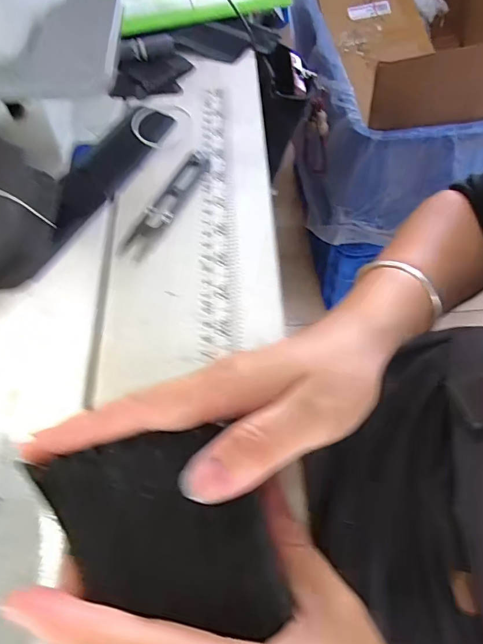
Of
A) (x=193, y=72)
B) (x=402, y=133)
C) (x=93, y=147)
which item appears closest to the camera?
(x=93, y=147)

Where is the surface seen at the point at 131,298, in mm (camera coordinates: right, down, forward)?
(-72, -18, 283)

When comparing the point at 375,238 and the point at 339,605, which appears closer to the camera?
the point at 339,605

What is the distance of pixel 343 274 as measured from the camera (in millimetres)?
899

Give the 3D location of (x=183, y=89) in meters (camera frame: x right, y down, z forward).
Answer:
(-0.054, -0.215, 0.365)

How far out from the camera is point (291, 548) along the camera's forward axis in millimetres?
189

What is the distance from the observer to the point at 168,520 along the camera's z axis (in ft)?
0.558

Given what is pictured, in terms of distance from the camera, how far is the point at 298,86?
1.396 feet

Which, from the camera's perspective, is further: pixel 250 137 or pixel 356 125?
pixel 356 125

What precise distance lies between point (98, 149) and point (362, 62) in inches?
21.55

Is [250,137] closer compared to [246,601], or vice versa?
[246,601]

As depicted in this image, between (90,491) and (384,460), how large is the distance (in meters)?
0.225

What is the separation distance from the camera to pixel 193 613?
0.162 meters

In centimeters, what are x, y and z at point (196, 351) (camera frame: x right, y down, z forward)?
(-2.7, 1.6, 26.4)

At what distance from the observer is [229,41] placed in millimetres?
376

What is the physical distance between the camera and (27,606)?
14.8 centimetres

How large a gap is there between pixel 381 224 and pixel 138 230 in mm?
496

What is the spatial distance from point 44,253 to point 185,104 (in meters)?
0.180

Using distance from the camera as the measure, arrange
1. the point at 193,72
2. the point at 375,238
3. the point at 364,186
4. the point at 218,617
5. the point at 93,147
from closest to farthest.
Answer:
the point at 218,617
the point at 93,147
the point at 193,72
the point at 364,186
the point at 375,238

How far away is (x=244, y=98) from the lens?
0.354m

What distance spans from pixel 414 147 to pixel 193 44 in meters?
0.340

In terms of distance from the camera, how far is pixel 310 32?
63.7 cm

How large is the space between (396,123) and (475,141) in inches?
4.36
